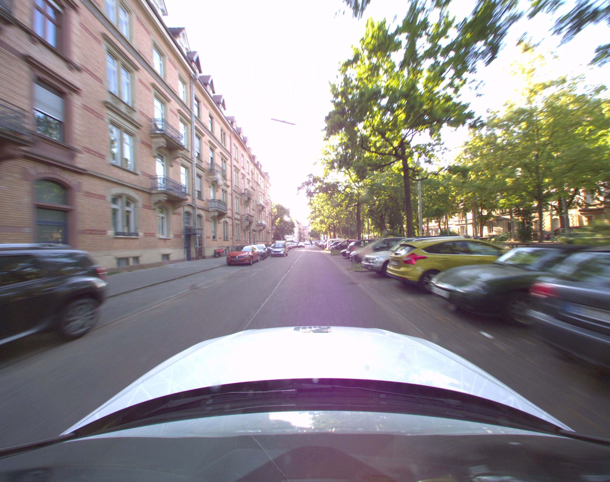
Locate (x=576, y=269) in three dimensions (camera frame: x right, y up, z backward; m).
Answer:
(2.80, -0.31, -2.39)

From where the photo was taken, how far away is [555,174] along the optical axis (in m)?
13.9

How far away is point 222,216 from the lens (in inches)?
968

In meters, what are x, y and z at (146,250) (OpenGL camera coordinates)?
(-9.75, -0.64, -13.68)

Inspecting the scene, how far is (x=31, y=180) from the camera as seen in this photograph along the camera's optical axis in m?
8.15

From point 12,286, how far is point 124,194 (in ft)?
36.4

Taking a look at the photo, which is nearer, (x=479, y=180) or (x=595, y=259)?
(x=595, y=259)

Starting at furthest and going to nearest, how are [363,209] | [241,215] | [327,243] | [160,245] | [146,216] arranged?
[327,243]
[241,215]
[363,209]
[160,245]
[146,216]

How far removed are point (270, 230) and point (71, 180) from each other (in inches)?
1848

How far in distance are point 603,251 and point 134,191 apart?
663 inches

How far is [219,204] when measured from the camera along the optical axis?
23.0 metres

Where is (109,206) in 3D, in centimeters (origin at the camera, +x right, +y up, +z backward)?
(-986, 162, -1127)

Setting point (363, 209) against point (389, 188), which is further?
point (363, 209)

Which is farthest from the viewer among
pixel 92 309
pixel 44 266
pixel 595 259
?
pixel 92 309

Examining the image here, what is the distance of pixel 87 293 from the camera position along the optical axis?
4.37 meters

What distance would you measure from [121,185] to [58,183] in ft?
9.48

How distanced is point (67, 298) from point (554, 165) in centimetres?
2057

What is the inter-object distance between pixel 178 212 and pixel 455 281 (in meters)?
18.3

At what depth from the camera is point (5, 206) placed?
7407mm

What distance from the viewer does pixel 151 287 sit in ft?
27.9

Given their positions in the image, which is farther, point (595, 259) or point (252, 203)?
point (252, 203)

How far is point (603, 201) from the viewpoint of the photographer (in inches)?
1121

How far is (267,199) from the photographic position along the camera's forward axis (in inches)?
2092
